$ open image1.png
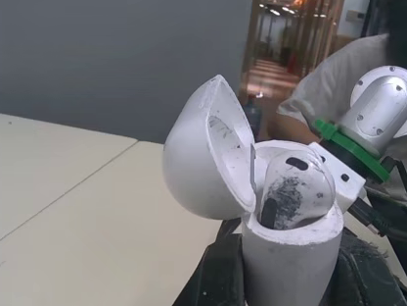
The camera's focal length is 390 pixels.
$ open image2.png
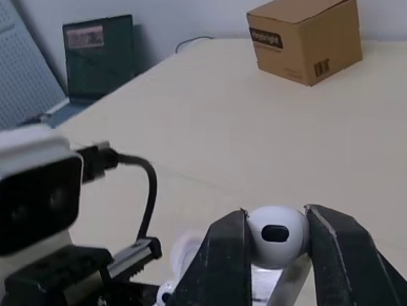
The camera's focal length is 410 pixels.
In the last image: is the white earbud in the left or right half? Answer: right
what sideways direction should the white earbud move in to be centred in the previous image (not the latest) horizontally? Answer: left
